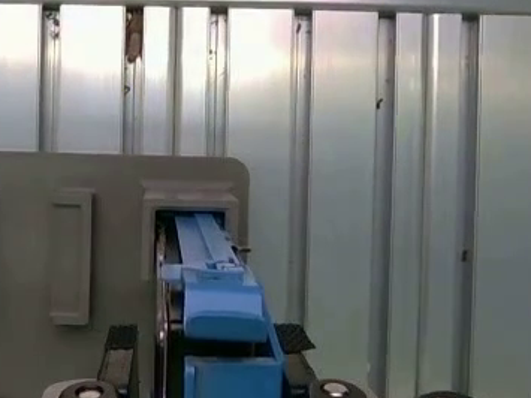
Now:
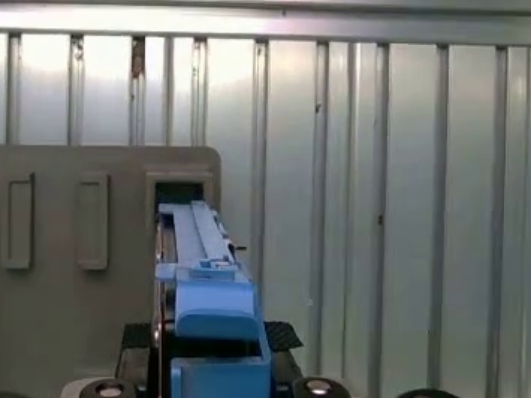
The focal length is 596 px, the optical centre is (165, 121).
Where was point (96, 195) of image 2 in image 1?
[76, 222]
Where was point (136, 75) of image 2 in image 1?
[132, 59]
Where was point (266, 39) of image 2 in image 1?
[309, 10]
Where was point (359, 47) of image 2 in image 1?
[437, 20]
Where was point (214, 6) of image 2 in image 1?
out of view
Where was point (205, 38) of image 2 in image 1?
[226, 8]
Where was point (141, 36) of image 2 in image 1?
[138, 6]
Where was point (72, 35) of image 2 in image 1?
[45, 4]
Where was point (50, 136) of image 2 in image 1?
[14, 142]
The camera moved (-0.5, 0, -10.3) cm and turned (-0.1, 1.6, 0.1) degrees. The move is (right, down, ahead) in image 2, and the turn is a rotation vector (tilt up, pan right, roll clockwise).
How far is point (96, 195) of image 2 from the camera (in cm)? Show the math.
Same point in image 1: (76, 222)
Lens distortion: small
With the camera's turn undone = (76, 222) rotated by (0.1, -1.6, -0.1) degrees = (59, 222)
Disparity in x = 59 - 96 = -37 px
Pixels from centre = 59 - 165 = -106 px
Depth = (focal length · move right - pixels from centre · move ahead) / disparity = (596 · (-0.5) - (-106) · (-10.3)) / (-37) = (-298 - 1091.8) / (-37) = -1389.8 / (-37) = 37.6 cm
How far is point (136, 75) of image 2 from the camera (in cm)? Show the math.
Same point in image 1: (132, 59)
Lens distortion: small
With the camera's turn undone = (132, 59) rotated by (0.1, -1.6, -0.1) degrees = (115, 58)
Disparity in x = 115 - 136 = -21 px
Pixels from centre = 115 - 165 = -50 px
Depth = (focal length · move right - pixels from centre · move ahead) / disparity = (596 · (-0.5) - (-50) · (-10.3)) / (-21) = (-298 - 515) / (-21) = -813 / (-21) = 38.7 cm
